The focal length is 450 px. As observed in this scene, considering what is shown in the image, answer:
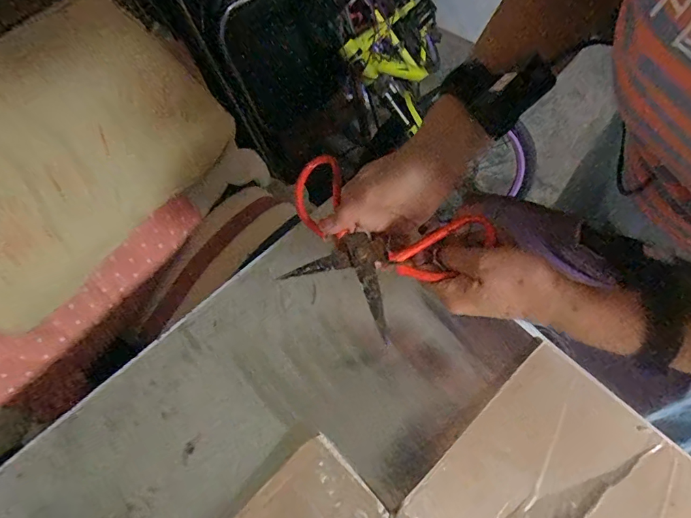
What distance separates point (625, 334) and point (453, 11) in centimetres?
205.6

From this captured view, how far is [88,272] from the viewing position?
2.363 feet

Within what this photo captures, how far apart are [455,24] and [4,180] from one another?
1938mm

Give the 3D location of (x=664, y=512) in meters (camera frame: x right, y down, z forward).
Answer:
(0.316, 0.251, 0.431)

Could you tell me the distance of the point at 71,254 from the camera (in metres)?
0.696

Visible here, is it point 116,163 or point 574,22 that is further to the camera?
point 116,163

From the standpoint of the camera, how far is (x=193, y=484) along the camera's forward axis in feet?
1.694

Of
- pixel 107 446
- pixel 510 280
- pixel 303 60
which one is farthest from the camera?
pixel 303 60

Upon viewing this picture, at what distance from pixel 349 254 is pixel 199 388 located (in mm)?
293

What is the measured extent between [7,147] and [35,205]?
0.271 feet

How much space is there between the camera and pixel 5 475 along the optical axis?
530 millimetres

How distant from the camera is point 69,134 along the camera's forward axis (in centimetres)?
67.7

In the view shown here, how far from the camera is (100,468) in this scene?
0.527 meters

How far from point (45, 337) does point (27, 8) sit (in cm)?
66.3

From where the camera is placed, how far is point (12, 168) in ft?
2.065

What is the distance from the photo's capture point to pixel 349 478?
0.480 meters

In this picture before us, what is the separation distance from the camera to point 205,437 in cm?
54.0

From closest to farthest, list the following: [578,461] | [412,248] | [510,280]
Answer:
[510,280] → [412,248] → [578,461]

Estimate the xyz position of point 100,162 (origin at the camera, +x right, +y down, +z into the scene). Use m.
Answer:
(-0.389, -0.156, 0.733)

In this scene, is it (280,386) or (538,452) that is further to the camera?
(280,386)

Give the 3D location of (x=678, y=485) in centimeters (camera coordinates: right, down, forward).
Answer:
(33.9, 23.0, 44.0)

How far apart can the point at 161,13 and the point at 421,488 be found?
3.419 ft

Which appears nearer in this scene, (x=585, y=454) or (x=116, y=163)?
(x=585, y=454)
